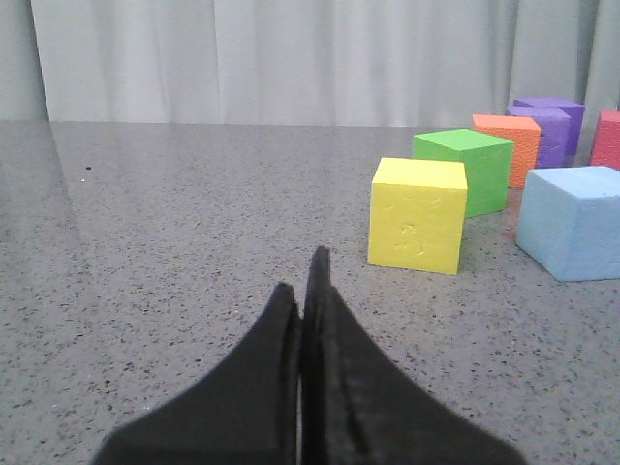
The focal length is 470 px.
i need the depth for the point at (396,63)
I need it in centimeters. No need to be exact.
Roughly 72 centimeters.
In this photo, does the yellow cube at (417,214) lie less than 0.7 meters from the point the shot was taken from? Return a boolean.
true
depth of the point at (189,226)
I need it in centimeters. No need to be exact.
Maybe 40 centimeters.
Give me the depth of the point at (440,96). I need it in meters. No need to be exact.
About 0.73 meters.
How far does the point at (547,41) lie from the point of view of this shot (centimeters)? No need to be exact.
Around 67 centimeters.
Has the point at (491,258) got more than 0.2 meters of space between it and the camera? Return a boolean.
true
